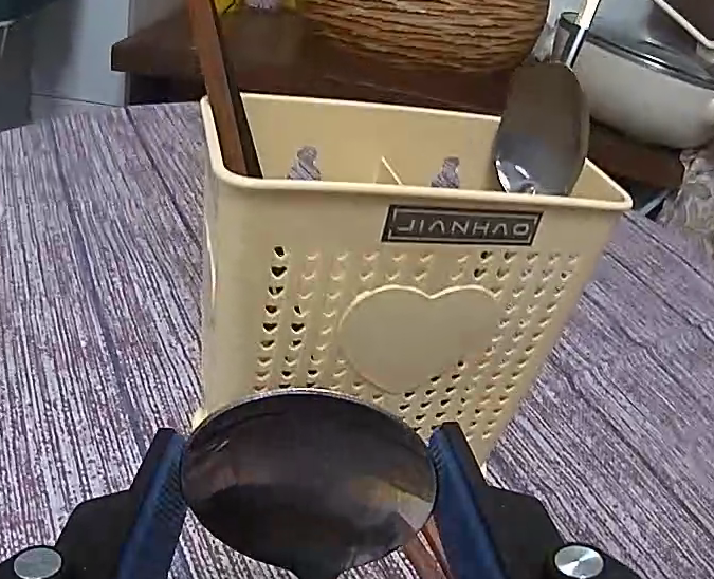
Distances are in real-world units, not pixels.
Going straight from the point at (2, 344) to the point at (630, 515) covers 33.4 centimetres.
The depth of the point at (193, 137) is 54.7 centimetres.
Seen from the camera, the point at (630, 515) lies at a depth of 29.3 centimetres.
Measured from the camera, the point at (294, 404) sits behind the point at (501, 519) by 2.2 centimetres.
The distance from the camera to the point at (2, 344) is 30.2 centimetres.
